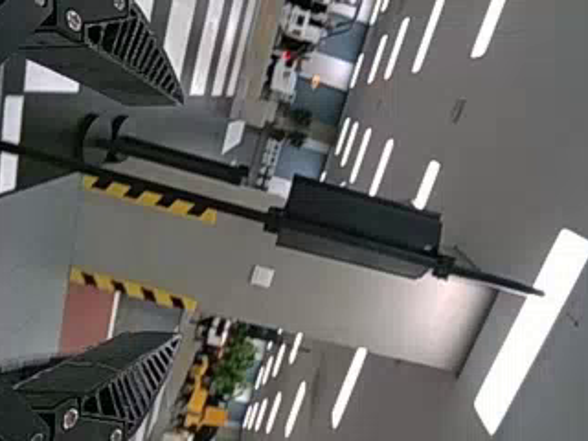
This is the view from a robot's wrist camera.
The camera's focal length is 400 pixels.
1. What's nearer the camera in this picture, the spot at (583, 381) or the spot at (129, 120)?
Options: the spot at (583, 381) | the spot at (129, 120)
the spot at (583, 381)
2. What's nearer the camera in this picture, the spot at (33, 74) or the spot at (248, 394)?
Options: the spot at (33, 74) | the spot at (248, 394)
the spot at (33, 74)
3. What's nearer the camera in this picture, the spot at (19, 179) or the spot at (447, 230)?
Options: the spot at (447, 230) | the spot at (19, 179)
the spot at (19, 179)
